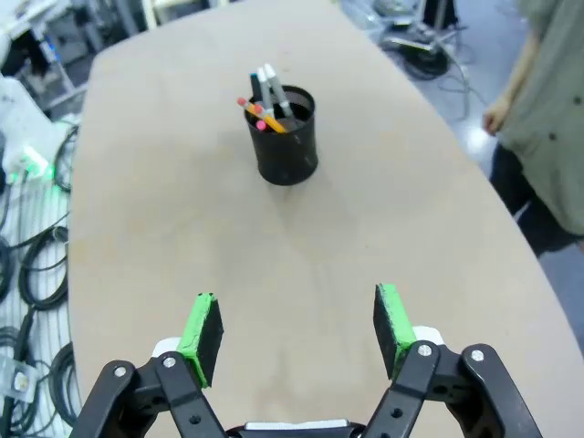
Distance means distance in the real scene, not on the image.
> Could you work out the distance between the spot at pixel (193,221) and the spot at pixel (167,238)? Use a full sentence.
The spot at pixel (193,221) and the spot at pixel (167,238) are 4.1 centimeters apart.
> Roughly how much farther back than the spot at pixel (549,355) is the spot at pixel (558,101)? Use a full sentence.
The distance from the camera to the spot at pixel (558,101) exceeds that to the spot at pixel (549,355) by 15.6 centimeters.
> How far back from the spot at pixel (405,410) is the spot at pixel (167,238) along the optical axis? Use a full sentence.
The range offset of the spot at pixel (167,238) beyond the spot at pixel (405,410) is 32.7 centimeters.
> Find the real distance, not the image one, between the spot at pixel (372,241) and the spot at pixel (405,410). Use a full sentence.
distance from the spot at pixel (372,241) to the spot at pixel (405,410) is roughly 31.4 centimeters
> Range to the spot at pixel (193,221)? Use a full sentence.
The scene depth at the spot at pixel (193,221) is 40.9 centimeters.
